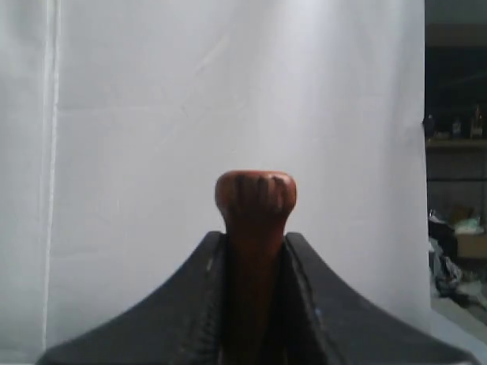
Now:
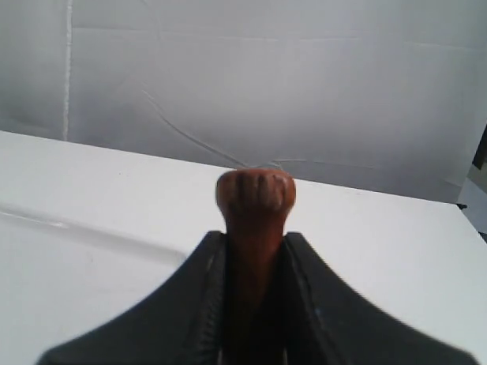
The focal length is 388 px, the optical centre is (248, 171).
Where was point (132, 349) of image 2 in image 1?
on the gripper
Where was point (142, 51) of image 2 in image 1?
[114, 269]
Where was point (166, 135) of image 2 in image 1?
hidden
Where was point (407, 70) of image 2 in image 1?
[345, 246]
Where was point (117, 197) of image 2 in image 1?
out of view
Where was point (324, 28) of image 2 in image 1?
hidden
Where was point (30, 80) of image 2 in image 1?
[11, 313]
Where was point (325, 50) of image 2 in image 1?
hidden
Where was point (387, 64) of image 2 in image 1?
[326, 244]
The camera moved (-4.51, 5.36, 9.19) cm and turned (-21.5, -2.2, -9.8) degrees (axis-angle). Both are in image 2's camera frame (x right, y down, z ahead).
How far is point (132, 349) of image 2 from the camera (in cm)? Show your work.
In image 1: it moves with the camera, so can't triangulate
Depth: about 5.6 cm
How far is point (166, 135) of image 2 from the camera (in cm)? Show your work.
In image 1: hidden, so can't triangulate
Depth: about 65.7 cm
